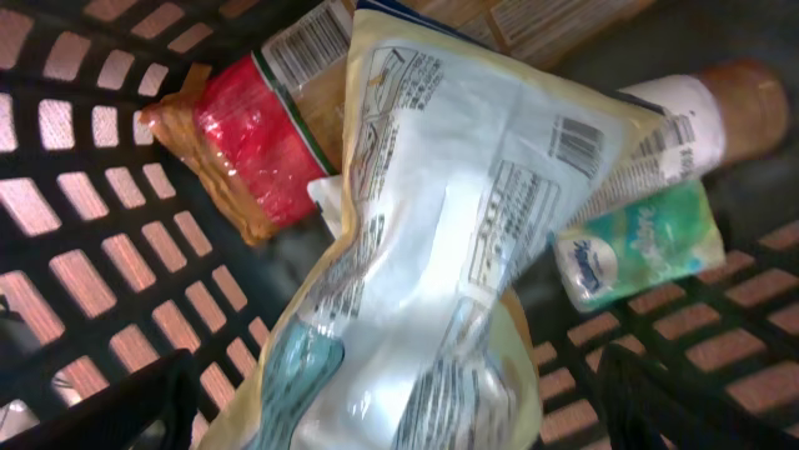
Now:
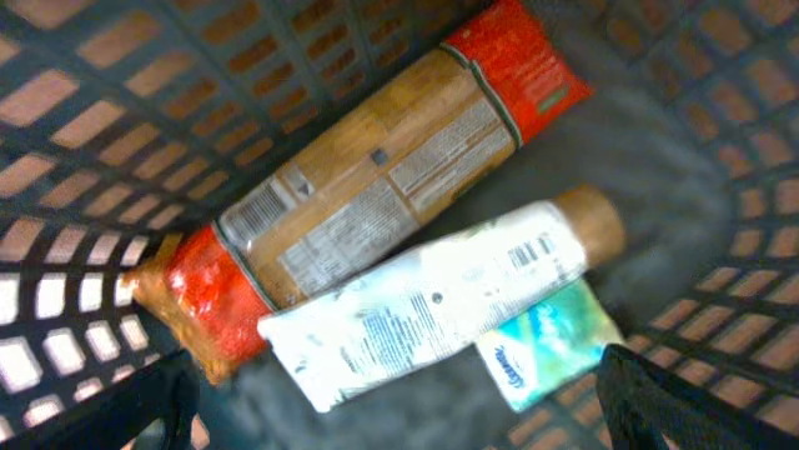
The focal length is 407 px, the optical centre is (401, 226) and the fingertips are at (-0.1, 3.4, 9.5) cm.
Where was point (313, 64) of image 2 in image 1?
out of view
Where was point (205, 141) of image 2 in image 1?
out of view
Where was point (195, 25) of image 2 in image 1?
out of view
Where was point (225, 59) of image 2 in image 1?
out of view
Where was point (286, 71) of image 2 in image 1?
out of view
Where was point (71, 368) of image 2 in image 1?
[92, 215]
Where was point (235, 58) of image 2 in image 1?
out of view
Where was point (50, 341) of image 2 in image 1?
[64, 187]
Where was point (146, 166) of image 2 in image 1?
out of view
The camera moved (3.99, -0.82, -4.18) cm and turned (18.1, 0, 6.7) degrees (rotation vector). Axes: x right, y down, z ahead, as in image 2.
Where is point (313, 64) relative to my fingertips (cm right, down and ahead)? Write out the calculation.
Same point in image 1: out of view, so can't triangulate
Depth by eye ≈ 22.2 cm
Right of the camera = (x - centre x) * depth / focal length = (313 - 401) * 22.2 / 407 = -4.8 cm
Down from the camera = (y - centre y) * depth / focal length = (64 - 226) * 22.2 / 407 = -8.8 cm
From the fingertips = (right, down, depth) - fingertips = (-4.8, -8.8, 22.2) - (-0.1, 3.4, 9.5) = (-4.7, -12.2, 12.7) cm
Would closing now pinch that exact spot? no
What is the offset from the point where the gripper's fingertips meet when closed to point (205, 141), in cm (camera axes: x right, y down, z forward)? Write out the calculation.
Same point in image 1: out of view, so can't triangulate
Depth by eye ≈ 21.8 cm
Right of the camera = (x - centre x) * depth / focal length = (205 - 401) * 21.8 / 407 = -10.5 cm
Down from the camera = (y - centre y) * depth / focal length = (141 - 226) * 21.8 / 407 = -4.6 cm
From the fingertips = (right, down, depth) - fingertips = (-10.5, -4.6, 21.8) - (-0.1, 3.4, 9.5) = (-10.4, -8.0, 12.3) cm
Would closing now pinch that exact spot? no
